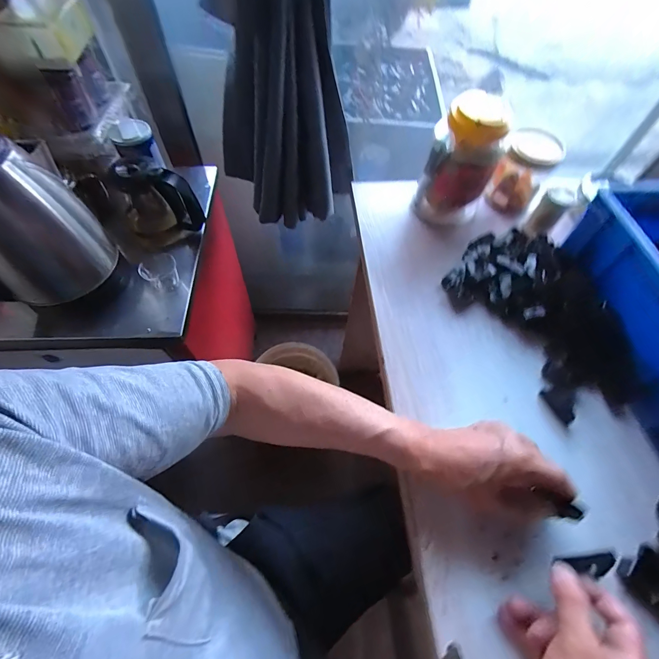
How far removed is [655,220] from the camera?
0.49 m

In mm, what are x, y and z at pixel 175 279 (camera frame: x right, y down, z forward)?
(-252, -82, 550)

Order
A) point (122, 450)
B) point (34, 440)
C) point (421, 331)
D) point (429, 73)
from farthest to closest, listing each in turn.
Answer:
1. point (429, 73)
2. point (421, 331)
3. point (122, 450)
4. point (34, 440)

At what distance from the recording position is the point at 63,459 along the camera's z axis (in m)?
0.21

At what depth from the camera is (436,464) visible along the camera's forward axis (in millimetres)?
329

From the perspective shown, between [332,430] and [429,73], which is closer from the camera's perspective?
[332,430]

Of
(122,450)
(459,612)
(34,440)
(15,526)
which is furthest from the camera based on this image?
(459,612)

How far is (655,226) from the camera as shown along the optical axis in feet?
1.66

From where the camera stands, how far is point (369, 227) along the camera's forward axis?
57.7 centimetres

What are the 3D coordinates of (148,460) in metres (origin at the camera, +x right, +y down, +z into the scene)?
(-0.146, 0.106, 0.272)

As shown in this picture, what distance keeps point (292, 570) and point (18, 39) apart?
0.77 meters

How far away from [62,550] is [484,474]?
32.1cm

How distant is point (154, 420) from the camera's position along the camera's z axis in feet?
0.88

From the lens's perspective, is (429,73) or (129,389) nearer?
(129,389)

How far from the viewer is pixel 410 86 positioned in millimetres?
1205

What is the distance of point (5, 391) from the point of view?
0.20m

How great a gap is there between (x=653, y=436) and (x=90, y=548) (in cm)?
56.7

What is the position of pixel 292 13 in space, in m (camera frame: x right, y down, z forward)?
(-0.051, -0.434, 0.462)

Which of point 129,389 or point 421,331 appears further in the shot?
point 421,331

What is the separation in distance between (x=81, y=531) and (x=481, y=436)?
0.33 meters

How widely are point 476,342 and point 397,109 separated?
3.294 ft

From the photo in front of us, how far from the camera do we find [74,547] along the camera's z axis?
0.20 m

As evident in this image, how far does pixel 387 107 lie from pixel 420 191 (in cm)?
74.9
